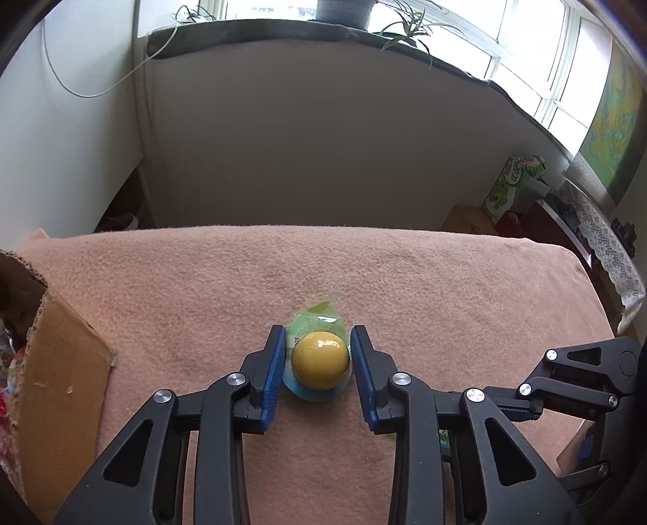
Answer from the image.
**Compute the depth of the point at <210, 235> in camera coordinates.**
That's 16.2 cm.

**Compute the depth of the point at <335, 86> in camera coordinates.**
That's 42.9 cm.

**Compute the depth of the point at <272, 159> in camera coordinates.**
That's 55.2 cm.

**Compute the depth of the point at <489, 104> in camera coordinates.**
That's 46.3 cm.

**Compute the depth of the point at <454, 252> in camera coordinates.**
That's 19.7 cm.

**Compute the depth of the point at <358, 72> in camera coordinates.**
That's 40.6 cm.

**Camera distance of the point at <295, 285>?**
It's roughly 15.0 cm from the lens.

